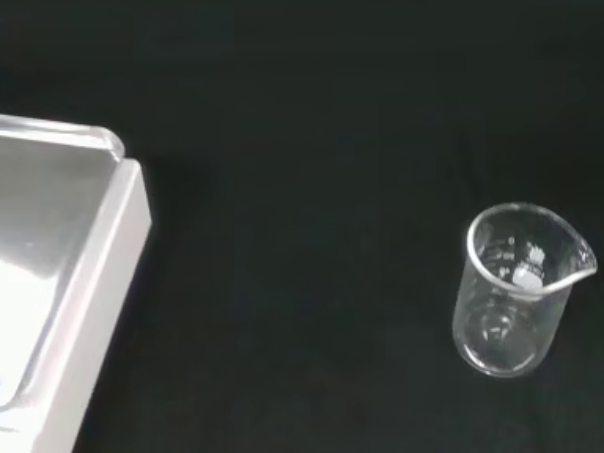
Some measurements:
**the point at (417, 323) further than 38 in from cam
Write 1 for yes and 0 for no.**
0

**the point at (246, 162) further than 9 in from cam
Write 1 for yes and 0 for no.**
1

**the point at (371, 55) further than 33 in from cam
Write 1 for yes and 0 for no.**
0

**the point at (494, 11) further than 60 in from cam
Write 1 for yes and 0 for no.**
0

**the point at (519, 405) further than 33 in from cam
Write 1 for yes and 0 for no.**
0

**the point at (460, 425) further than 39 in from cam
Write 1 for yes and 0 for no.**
0

